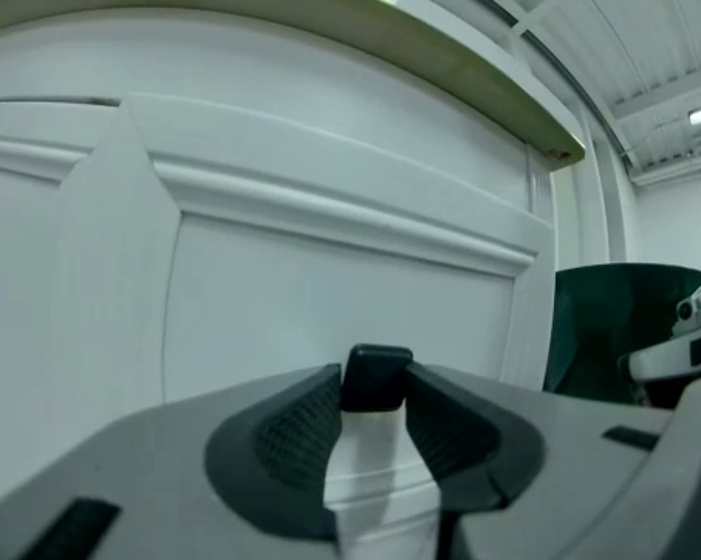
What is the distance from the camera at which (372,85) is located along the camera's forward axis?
124mm

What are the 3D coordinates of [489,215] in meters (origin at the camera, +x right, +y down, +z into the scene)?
(0.088, -0.040, 0.128)

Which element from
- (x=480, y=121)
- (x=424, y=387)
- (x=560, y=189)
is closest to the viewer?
(x=424, y=387)

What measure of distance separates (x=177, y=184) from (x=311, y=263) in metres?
0.077

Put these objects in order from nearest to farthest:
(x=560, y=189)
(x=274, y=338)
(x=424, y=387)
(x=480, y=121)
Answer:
(x=424, y=387), (x=274, y=338), (x=480, y=121), (x=560, y=189)

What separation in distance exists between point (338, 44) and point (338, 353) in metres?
0.208

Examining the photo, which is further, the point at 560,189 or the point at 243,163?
the point at 560,189

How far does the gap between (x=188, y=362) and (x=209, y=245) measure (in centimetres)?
6.2

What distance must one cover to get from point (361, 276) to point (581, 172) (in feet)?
7.749

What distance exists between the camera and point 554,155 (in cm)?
18.0

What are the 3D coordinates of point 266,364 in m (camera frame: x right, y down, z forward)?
(-0.043, 0.043, 0.116)

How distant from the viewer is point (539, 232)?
13.8 centimetres

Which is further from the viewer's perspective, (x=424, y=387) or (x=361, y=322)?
(x=361, y=322)

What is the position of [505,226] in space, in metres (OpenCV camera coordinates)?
(0.102, -0.034, 0.131)

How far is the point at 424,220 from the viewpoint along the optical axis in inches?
4.66

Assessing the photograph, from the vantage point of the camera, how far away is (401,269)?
125 mm

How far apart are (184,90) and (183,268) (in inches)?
4.36

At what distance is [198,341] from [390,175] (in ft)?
0.426

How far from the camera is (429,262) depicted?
5.02 inches

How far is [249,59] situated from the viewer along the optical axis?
106mm

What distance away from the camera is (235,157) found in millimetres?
99

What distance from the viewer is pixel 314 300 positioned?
0.381 feet
